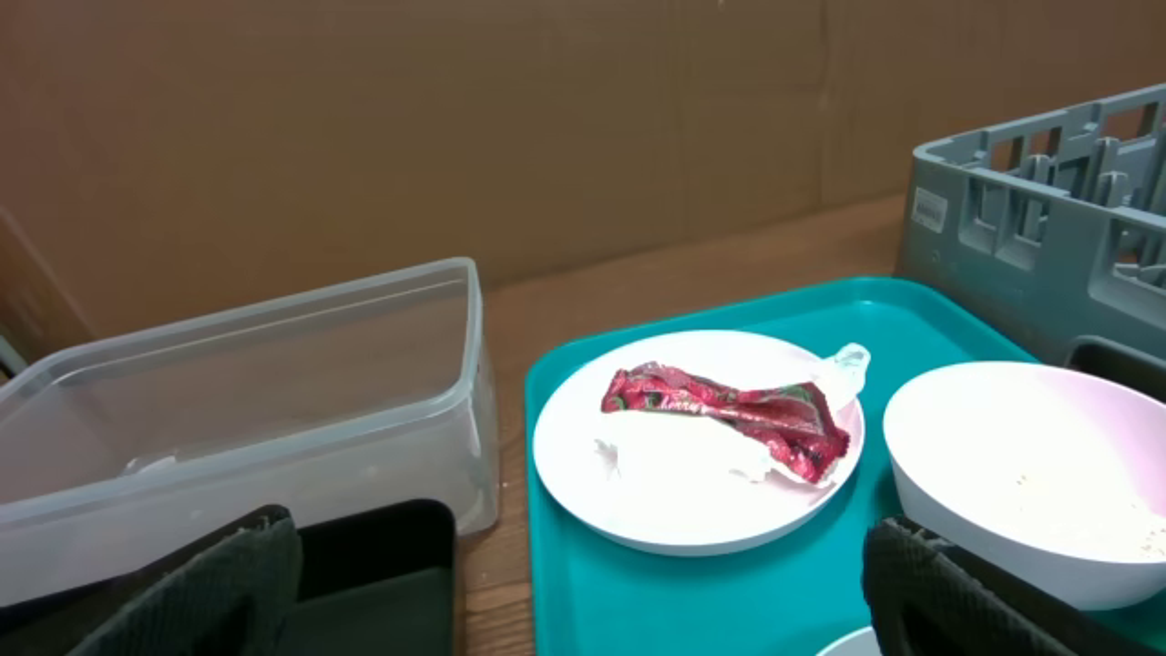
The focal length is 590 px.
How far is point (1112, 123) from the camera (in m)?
0.455
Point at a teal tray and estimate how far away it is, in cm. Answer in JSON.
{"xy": [767, 600], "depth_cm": 25.9}
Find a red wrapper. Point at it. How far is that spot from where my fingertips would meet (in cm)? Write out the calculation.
Where the fingertips would meet: pixel (579, 540), depth ≈ 9.5 cm
Red wrapper: pixel (778, 416), depth ≈ 30.4 cm
Ahead = object depth - fingertip depth = 30.4 - 9.5 = 20.9 cm
Right of the fingertips ≈ 10.1 cm
Down from the fingertips ≈ 1.0 cm
Distance = √(ahead² + right² + down²) = √(20.9² + 10.1² + 1.0²) = 23.2 cm
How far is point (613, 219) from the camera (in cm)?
60.1
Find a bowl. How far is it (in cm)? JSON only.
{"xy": [1026, 443], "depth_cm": 27.9}
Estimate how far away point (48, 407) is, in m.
0.397
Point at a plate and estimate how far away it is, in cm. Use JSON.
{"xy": [675, 518], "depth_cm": 30.0}
